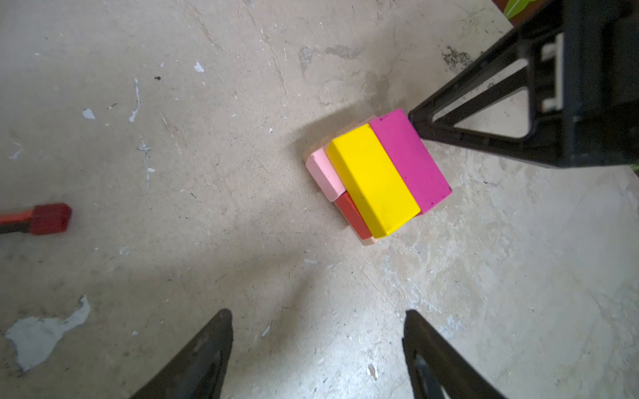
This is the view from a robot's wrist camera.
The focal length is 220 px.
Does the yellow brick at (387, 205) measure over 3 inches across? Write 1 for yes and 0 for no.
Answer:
0
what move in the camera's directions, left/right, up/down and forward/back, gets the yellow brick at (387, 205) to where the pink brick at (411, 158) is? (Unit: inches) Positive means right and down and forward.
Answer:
(+0.7, -1.0, +0.5)
